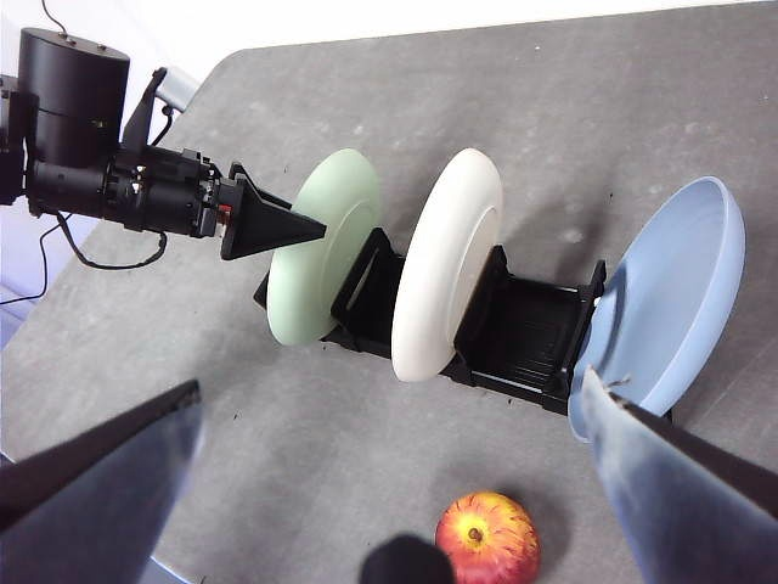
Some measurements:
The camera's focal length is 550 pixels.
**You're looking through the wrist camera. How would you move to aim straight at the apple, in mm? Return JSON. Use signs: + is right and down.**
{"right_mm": 62, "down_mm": 224}

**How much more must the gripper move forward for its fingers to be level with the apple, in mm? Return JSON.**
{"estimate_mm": 178}

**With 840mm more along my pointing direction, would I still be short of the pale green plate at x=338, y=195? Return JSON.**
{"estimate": false}

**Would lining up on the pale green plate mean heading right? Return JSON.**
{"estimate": false}

